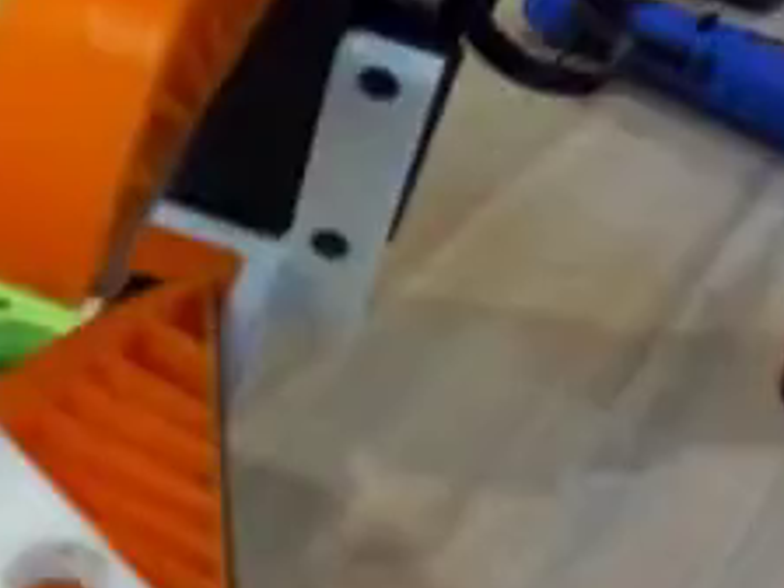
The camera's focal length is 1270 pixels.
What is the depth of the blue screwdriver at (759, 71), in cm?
60.0
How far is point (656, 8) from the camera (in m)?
0.639
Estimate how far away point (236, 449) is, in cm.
39.9
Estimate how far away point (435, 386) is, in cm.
43.8
